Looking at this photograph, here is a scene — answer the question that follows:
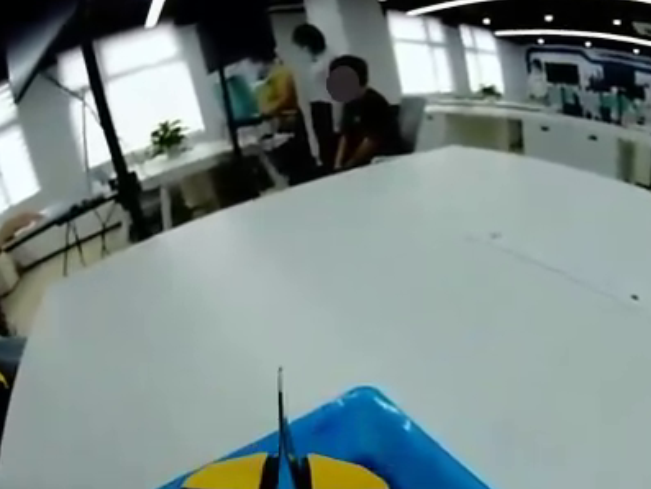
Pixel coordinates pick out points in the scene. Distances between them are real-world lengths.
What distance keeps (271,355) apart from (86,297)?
1.150 ft

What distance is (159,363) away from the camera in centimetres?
27.4

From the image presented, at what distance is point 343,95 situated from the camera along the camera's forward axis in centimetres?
183.2

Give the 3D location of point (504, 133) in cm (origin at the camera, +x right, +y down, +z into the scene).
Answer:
(184.3, -117.0, 310.3)

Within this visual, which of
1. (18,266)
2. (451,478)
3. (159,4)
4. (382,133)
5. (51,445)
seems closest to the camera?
(451,478)

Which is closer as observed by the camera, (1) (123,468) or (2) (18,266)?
(1) (123,468)

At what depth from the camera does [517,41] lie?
212.93 inches

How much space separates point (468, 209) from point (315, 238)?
0.810 ft

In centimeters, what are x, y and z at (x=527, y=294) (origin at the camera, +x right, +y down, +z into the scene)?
(19.8, 4.2, 29.6)

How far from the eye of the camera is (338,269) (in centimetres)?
39.1

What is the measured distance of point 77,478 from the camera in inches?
6.11

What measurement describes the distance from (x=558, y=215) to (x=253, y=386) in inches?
19.71

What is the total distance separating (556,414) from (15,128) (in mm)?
4787

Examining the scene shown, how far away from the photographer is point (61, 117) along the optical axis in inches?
118.73

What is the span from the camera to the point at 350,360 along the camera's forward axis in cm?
25.5

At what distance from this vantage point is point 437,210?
1.705 ft

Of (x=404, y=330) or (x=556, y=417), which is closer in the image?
(x=556, y=417)
